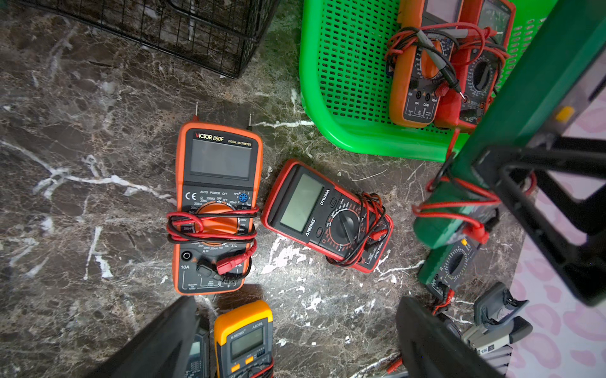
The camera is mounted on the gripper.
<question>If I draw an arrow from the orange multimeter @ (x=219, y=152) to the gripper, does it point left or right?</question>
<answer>right</answer>
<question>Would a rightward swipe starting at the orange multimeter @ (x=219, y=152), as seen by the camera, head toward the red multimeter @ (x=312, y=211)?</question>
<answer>yes</answer>
